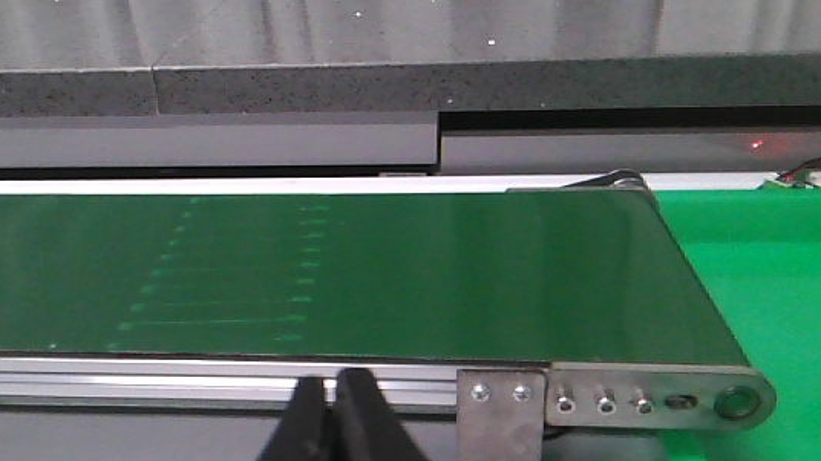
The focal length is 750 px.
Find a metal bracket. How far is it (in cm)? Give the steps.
Location: (501, 402)
Edge pixels: (458, 435), (542, 435)
Size in the image = 542 - 458 = 84 px
Real size: about 3.3 cm
Distance from the camera = focal length * real size / size in the image = 750 * 3.3 / 84 = 29.5 cm
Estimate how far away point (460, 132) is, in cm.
60.1
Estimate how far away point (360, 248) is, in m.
0.374
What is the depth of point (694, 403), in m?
0.282
